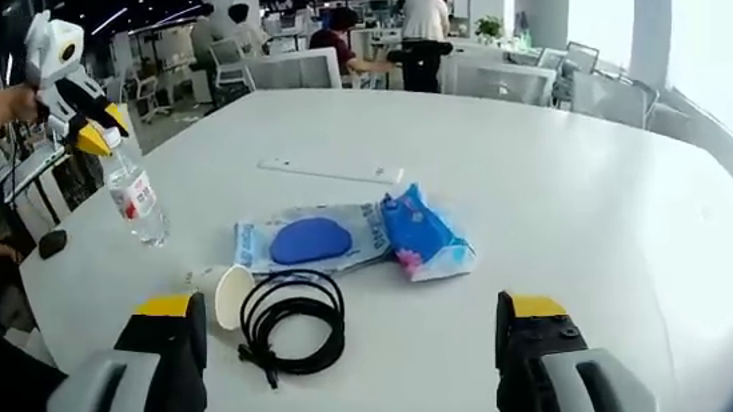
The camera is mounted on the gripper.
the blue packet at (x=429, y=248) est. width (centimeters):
7.4
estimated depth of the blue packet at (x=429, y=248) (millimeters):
317
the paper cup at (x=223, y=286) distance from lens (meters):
0.273
